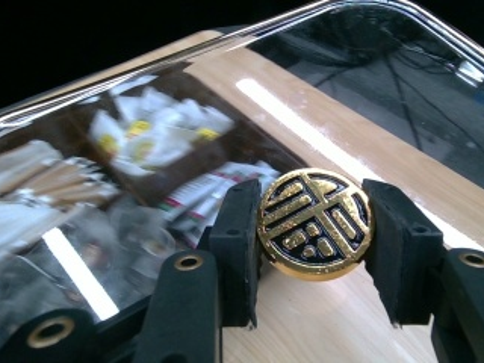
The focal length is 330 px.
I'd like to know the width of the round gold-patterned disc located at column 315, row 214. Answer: To fit around the round gold-patterned disc located at column 315, row 214, the fingers should spread 2.9 centimetres.
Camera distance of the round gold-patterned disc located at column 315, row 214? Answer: The camera's distance to the round gold-patterned disc located at column 315, row 214 comes out to 8.6 centimetres.
